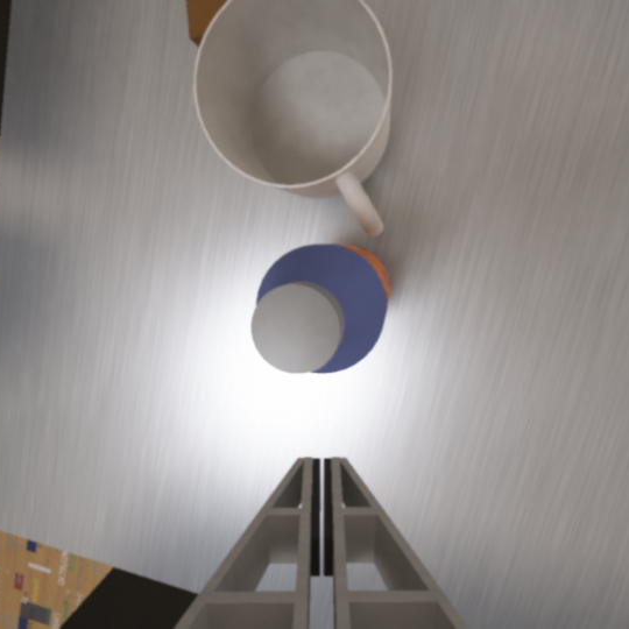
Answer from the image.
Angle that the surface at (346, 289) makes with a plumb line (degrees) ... 26°
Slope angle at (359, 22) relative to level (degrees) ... 88°
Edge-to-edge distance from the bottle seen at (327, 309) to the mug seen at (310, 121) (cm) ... 1 centimeter
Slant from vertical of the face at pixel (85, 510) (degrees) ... 90°
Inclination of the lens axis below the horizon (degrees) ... 77°
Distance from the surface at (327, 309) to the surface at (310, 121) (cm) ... 19 centimeters
